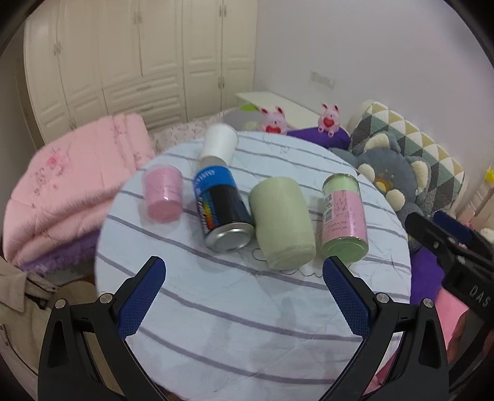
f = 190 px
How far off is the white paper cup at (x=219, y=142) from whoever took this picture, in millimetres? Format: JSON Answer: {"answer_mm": 331}
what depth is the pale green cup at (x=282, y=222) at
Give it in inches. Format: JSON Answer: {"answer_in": 8.4}
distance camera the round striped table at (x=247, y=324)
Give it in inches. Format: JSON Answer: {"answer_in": 7.2}
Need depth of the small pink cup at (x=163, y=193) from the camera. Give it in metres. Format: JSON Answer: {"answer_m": 0.247}
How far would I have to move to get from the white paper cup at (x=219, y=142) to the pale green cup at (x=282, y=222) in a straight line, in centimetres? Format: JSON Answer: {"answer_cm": 19.6}
